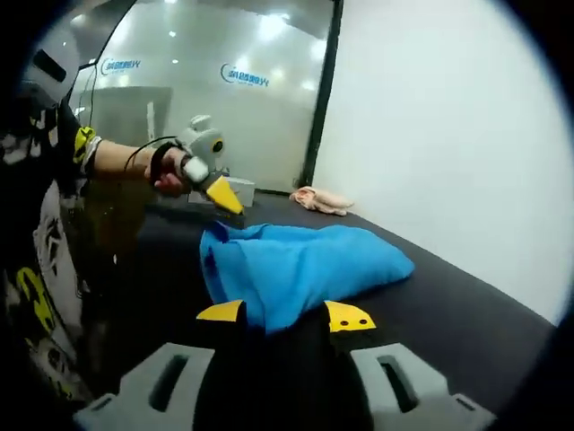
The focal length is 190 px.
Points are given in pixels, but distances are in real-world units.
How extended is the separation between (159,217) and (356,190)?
69.5 centimetres

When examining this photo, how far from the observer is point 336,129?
2.743ft

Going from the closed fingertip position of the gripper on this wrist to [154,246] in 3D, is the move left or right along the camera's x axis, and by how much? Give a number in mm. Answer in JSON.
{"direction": "left", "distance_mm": 191}

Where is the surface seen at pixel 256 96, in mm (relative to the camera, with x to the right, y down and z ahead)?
(-139, -563, 761)

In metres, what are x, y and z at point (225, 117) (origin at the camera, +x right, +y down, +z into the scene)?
(-0.275, -0.444, 0.741)

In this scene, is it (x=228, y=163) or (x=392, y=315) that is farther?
(x=228, y=163)

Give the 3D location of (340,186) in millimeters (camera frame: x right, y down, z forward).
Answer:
(243, -131, 822)

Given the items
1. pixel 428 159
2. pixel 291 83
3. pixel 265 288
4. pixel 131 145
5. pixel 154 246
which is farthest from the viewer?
pixel 291 83

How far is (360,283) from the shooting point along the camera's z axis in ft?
0.659

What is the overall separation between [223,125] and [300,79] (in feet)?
1.586

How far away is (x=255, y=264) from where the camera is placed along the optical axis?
0.159m

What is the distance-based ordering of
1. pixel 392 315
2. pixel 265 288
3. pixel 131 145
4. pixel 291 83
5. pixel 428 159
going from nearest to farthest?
pixel 265 288
pixel 392 315
pixel 428 159
pixel 131 145
pixel 291 83

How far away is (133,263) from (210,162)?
0.668ft

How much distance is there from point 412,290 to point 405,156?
48.9 cm

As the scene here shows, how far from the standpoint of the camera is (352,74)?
71.5cm

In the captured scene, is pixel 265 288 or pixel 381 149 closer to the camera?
pixel 265 288

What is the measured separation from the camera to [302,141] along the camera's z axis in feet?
3.142

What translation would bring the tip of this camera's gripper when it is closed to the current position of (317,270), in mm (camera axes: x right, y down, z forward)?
(19, -1, 51)

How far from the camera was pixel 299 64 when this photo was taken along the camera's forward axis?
774mm

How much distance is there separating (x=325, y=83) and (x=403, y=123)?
22.35 inches

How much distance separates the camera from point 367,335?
2.59 inches

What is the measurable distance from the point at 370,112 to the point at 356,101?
11.4 centimetres

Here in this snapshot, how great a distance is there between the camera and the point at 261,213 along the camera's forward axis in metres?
0.483

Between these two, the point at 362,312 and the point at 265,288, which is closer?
the point at 362,312

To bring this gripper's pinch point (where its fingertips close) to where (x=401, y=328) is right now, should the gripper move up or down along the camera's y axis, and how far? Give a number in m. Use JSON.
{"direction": "down", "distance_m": 0.067}

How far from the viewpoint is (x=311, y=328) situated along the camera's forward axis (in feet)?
0.478

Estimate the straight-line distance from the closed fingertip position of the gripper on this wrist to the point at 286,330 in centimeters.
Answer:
4.4
